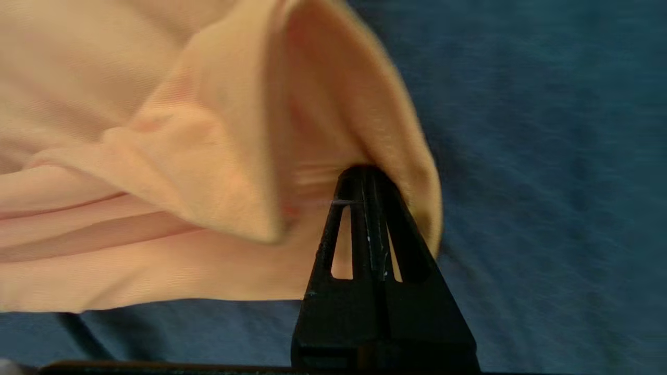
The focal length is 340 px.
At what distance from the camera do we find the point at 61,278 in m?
0.175

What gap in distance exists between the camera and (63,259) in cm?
17.6

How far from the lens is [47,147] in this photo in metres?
0.156

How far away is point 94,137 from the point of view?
0.153 metres

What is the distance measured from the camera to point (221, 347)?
0.175m

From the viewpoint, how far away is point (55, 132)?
0.154 metres

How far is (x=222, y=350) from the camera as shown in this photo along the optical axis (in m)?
0.175

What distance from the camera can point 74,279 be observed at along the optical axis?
6.79 inches

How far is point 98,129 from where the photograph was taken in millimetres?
152
